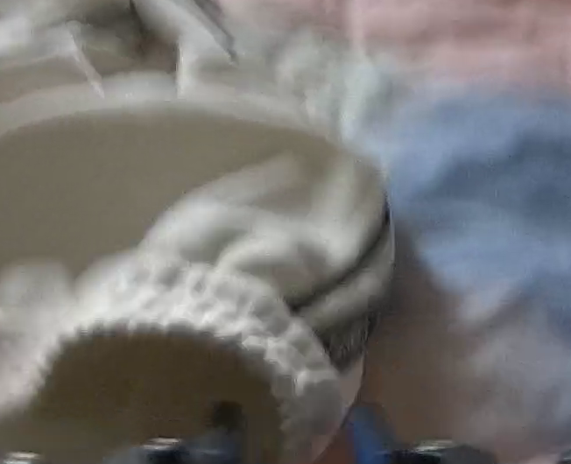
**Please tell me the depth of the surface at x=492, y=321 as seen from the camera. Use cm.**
~23.2 centimeters

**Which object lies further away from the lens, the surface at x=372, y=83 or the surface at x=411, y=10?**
The surface at x=411, y=10

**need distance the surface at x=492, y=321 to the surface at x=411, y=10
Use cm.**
~29.4 centimeters

